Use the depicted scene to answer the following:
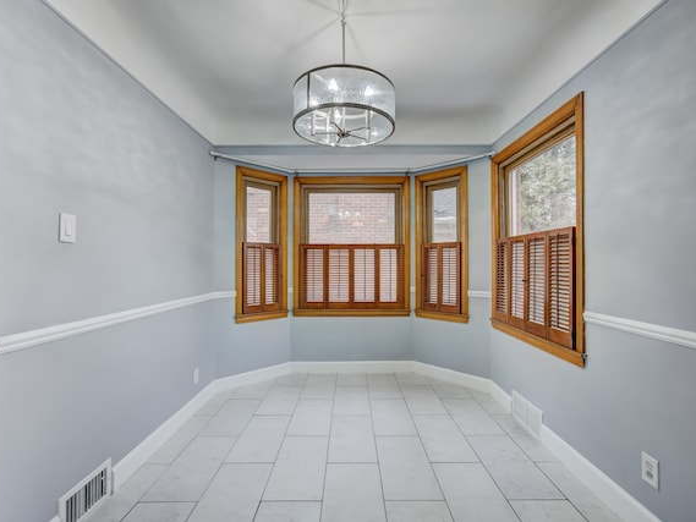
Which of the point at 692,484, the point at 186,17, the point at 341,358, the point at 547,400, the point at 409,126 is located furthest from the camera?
the point at 341,358

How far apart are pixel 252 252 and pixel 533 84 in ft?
9.36

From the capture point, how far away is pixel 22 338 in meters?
1.45

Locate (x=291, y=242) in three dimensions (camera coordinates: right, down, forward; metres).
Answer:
(-0.62, -0.20, 4.00)

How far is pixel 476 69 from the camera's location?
99.5 inches

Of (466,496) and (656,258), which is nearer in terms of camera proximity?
(656,258)

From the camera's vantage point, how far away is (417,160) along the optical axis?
359cm

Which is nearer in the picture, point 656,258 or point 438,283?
point 656,258

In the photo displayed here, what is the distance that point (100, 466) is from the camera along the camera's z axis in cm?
189

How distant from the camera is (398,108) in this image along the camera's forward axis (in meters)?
3.15

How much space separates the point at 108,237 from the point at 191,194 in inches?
43.0

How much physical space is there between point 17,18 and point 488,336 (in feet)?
12.1

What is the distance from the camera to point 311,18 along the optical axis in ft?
6.59

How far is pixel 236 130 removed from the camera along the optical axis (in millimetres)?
3428

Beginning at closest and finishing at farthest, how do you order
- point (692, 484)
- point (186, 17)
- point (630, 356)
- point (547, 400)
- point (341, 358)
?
point (692, 484)
point (630, 356)
point (186, 17)
point (547, 400)
point (341, 358)

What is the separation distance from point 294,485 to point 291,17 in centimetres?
261

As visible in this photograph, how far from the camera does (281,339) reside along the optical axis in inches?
155

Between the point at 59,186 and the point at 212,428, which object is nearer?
the point at 59,186

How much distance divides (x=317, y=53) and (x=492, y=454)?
2.85 meters

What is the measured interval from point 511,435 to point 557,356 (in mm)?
724

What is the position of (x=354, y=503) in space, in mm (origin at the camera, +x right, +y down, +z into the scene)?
(33, 1255, 1852)

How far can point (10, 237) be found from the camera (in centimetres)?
141

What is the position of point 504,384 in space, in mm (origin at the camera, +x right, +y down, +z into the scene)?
(1358, 1070, 3065)
